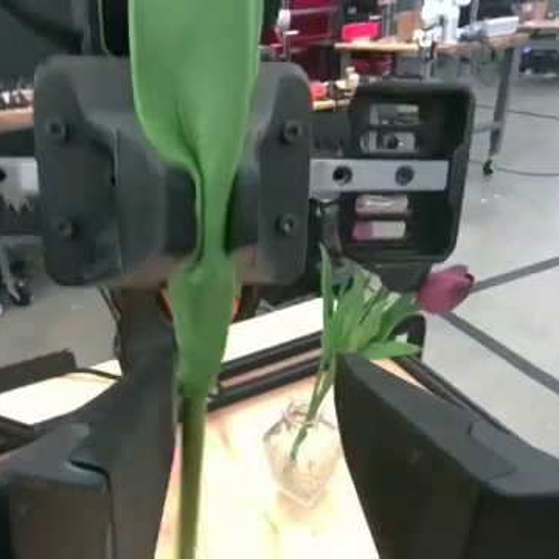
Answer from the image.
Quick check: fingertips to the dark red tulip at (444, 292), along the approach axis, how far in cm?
Estimated 27.3 cm.
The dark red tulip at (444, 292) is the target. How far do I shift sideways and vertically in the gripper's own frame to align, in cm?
It's 17.5 cm to the right and 9.1 cm down in the gripper's frame.
